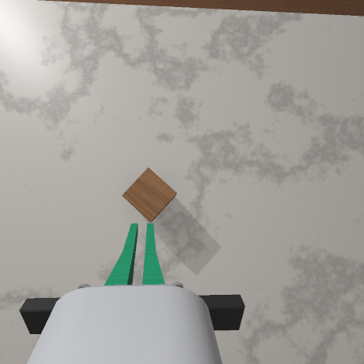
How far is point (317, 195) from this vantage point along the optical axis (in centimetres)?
30.5

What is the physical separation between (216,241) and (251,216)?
59 millimetres

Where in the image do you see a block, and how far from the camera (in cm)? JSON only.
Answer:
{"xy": [149, 194], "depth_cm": 23.6}

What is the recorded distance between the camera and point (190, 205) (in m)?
0.28

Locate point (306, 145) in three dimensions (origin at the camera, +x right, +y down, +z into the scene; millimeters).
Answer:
(173, -51, 316)

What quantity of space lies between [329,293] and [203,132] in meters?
0.27

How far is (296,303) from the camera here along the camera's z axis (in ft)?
0.91

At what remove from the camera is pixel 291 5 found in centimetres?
116.1

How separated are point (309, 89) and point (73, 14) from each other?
39.1cm

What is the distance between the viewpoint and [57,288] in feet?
0.82

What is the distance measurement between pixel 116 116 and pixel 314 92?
0.30 m

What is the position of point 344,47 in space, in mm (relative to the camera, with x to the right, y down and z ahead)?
(239, -202, 348)

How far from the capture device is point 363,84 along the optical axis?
0.34 metres

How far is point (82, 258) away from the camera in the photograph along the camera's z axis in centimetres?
25.8

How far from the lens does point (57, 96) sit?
0.29 metres
